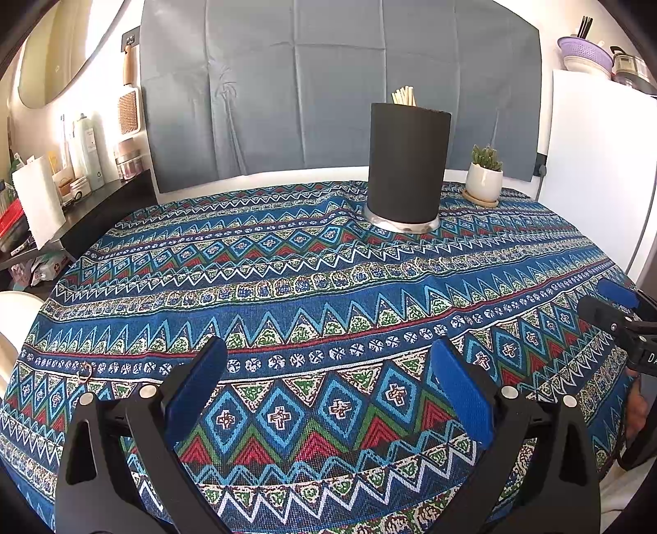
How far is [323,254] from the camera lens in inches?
10.82

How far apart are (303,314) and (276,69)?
0.518 metres

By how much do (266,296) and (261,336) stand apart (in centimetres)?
4.6

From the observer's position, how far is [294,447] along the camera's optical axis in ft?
0.385

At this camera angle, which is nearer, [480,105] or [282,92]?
[282,92]

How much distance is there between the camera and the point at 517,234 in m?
0.324

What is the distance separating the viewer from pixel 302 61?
0.411m

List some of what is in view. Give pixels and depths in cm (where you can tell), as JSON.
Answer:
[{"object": "white cabinet", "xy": [596, 164]}, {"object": "tablecloth", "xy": [288, 288], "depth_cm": 23.1}]

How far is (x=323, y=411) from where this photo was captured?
0.137 m

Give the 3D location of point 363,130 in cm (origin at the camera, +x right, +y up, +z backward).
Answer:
(8.5, 32.2, -52.6)

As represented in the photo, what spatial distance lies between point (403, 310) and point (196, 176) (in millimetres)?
565

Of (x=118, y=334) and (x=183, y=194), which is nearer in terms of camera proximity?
(x=118, y=334)

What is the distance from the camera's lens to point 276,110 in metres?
0.473

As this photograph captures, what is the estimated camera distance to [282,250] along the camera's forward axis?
11.27 inches

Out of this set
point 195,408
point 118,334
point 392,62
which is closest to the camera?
point 195,408

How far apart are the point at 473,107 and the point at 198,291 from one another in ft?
2.454

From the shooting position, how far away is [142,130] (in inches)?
16.68

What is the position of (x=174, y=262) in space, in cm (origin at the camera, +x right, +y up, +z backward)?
(-18.6, 0.6, -26.8)
